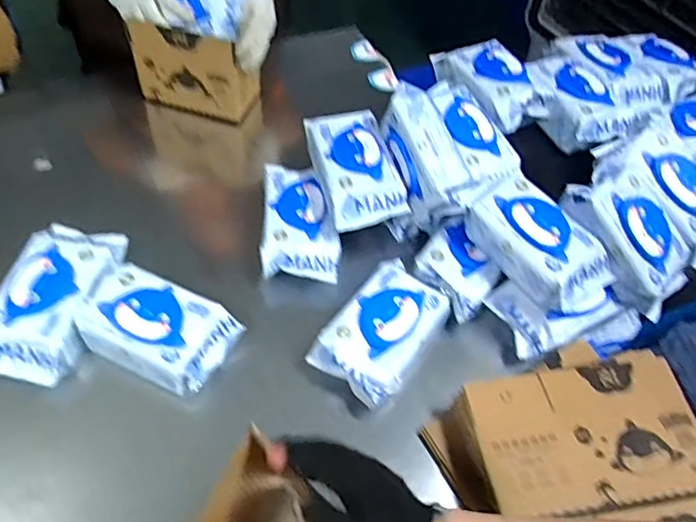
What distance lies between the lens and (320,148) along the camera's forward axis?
0.86 meters

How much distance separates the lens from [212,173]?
124.1 centimetres

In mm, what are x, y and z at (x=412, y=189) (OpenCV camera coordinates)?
(95, -106, 830)

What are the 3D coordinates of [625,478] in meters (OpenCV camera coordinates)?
(0.321, 0.252, 0.652)

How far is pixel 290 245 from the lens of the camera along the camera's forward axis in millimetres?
820

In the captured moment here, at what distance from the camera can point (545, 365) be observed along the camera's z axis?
2.592ft

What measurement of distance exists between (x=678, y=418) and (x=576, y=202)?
1.005 feet

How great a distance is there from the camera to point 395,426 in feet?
2.41

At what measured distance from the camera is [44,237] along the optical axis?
795 millimetres

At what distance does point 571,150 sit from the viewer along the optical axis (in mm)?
931

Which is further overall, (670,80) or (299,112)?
(299,112)

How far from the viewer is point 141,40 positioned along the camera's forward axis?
985 millimetres

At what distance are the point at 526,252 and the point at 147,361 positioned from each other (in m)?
0.51

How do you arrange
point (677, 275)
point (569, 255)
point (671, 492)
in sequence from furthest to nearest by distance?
point (677, 275) > point (569, 255) > point (671, 492)

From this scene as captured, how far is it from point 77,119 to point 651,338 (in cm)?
146.3

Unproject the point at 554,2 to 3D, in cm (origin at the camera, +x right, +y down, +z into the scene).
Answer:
(84.1, -105.5, 228.1)

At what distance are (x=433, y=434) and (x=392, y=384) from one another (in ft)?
0.28

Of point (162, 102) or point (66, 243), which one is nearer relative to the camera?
point (66, 243)

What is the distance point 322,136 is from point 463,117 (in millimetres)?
230

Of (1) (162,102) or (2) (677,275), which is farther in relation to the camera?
(1) (162,102)

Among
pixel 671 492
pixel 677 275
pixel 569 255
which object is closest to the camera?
pixel 671 492

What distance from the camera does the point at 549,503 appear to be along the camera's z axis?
621 mm

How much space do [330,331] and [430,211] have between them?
24.3 centimetres
